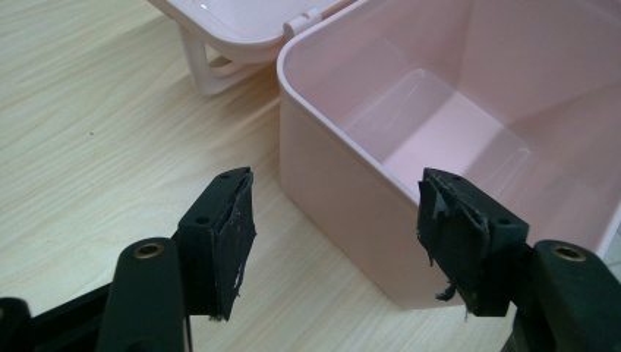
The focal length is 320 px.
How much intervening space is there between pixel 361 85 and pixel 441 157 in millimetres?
98

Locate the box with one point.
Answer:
(344,204)

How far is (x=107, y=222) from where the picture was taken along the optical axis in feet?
0.758

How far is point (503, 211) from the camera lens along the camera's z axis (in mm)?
74

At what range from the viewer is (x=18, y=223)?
8.82 inches

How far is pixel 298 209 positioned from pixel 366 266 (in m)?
0.069

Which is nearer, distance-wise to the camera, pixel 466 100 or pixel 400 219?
pixel 400 219

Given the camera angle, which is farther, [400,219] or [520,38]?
[520,38]

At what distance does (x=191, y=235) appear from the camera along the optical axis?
0.069 meters

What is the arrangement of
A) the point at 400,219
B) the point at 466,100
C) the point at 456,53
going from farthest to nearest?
the point at 466,100 > the point at 456,53 > the point at 400,219

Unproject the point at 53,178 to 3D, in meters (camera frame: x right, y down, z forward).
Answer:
(-0.197, 0.002, 0.241)

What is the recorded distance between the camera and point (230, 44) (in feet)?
0.526

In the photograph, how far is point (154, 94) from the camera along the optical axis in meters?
0.284

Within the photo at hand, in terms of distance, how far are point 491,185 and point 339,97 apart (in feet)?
0.514

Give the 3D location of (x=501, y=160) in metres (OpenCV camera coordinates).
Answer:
(0.176, -0.014, 0.291)

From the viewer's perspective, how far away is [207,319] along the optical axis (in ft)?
0.692

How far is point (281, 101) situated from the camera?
0.509 ft

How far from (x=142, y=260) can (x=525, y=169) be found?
1.062ft
